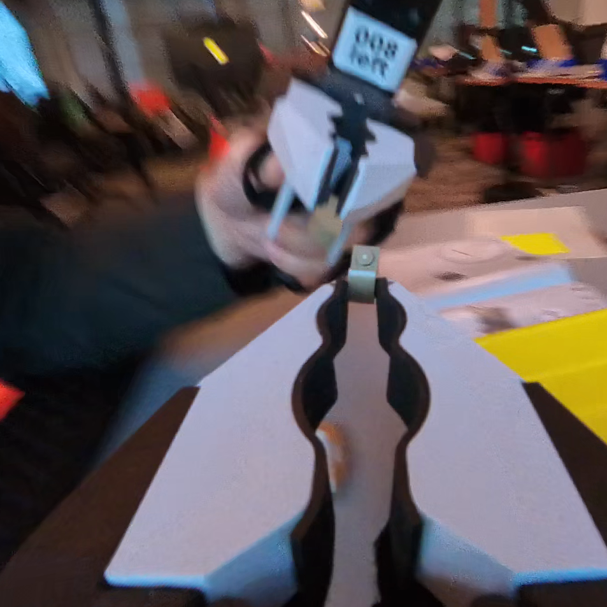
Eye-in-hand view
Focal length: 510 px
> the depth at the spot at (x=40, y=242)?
About 44.5 cm
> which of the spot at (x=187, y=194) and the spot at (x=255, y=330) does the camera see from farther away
The spot at (x=255, y=330)
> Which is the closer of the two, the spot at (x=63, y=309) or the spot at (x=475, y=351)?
The spot at (x=475, y=351)
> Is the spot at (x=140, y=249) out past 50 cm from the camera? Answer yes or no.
No
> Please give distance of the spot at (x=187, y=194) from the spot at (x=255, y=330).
About 18.5 cm
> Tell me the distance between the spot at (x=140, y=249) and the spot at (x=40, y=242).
About 11.3 cm
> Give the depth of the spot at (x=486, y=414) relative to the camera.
About 8.4 cm
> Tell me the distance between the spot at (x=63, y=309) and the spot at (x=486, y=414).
About 39.1 cm
